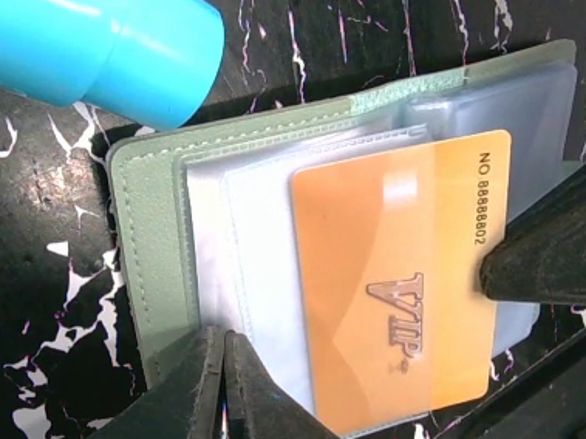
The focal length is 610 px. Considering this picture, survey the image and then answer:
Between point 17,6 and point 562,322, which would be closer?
point 17,6

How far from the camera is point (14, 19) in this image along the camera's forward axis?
0.08 m

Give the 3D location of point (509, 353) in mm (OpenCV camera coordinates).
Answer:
(85, 53, 243)

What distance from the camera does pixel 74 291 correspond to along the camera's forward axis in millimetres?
127

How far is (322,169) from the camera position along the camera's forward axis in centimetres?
14.2

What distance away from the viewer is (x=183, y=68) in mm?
103

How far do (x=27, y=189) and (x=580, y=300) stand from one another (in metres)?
0.14

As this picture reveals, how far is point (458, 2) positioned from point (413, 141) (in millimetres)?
51

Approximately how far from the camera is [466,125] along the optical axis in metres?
0.17

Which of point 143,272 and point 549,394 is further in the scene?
point 549,394

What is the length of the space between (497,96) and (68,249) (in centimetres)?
12.0

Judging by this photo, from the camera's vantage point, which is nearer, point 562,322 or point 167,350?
point 167,350

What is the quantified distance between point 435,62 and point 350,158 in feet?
0.17

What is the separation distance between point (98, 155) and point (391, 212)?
0.07m

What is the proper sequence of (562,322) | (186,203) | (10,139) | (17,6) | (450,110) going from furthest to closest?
(562,322), (450,110), (186,203), (10,139), (17,6)

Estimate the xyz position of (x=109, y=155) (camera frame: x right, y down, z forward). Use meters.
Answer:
(-0.038, -0.013, 0.124)

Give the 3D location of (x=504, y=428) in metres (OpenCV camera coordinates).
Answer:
(0.092, 0.091, 0.265)

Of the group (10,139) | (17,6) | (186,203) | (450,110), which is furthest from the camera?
(450,110)

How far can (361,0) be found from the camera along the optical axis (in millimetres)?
157

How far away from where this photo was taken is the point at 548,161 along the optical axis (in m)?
0.20

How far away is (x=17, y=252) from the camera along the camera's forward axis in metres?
0.12

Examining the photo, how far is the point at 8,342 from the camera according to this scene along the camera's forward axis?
120mm
